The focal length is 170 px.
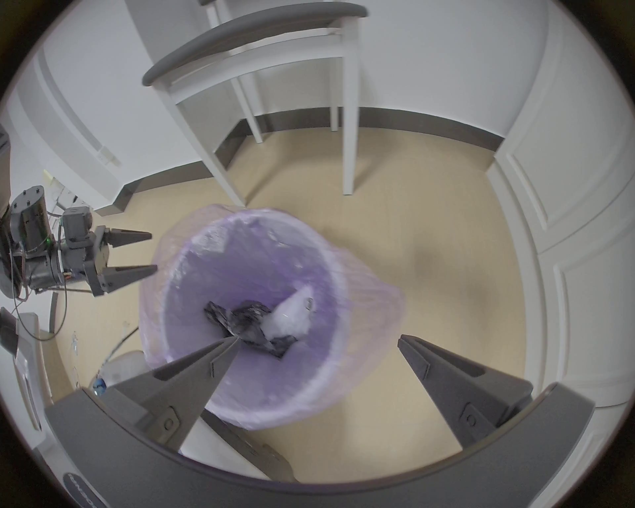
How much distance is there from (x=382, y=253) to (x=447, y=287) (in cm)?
18.7

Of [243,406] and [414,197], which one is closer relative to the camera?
[243,406]

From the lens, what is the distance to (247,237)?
215 mm

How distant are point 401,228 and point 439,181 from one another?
0.257 meters

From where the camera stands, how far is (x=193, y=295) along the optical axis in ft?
0.659

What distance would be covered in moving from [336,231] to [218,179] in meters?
0.346

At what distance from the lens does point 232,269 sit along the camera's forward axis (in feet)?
0.802

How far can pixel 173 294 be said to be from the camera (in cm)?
17.4

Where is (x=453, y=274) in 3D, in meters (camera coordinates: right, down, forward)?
(0.346, 0.051, 0.364)

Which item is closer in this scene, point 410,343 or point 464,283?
point 410,343

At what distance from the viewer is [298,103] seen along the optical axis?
0.553 m

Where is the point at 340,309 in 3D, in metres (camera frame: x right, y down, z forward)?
(0.020, 0.047, 0.142)

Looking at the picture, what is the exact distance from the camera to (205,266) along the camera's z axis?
21.2cm

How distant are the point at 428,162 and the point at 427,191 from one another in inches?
6.14

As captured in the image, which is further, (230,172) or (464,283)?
(230,172)

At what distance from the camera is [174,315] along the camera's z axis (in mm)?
169

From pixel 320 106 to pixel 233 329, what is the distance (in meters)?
0.792

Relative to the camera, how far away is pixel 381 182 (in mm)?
494

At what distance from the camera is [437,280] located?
36.6cm

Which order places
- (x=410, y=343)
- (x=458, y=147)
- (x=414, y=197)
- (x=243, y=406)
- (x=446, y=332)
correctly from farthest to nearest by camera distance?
(x=458, y=147) > (x=414, y=197) > (x=446, y=332) > (x=243, y=406) > (x=410, y=343)

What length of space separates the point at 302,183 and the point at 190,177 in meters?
0.521

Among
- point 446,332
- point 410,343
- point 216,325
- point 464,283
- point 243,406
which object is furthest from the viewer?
point 464,283

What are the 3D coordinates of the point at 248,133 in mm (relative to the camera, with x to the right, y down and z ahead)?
(-327, -579, 681)
